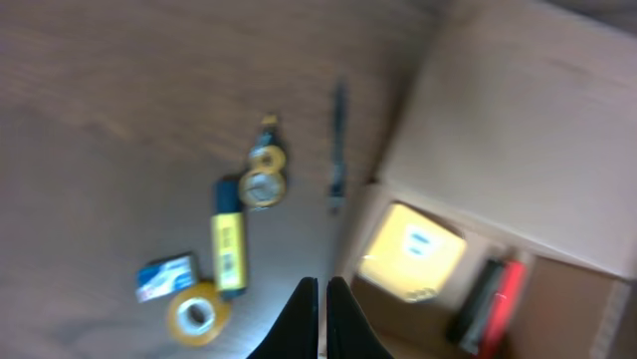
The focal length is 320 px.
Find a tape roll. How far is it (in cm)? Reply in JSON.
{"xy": [197, 309], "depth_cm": 31.7}
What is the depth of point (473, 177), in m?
0.235
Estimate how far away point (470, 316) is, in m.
0.308
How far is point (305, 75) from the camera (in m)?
0.342
